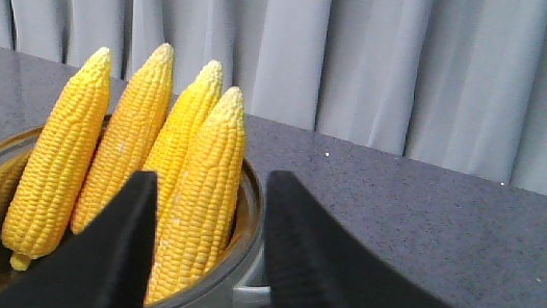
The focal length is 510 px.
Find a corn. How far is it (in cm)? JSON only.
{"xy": [55, 170], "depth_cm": 41.5}
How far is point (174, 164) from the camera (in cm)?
41.5
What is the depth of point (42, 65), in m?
0.935
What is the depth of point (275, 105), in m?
0.772
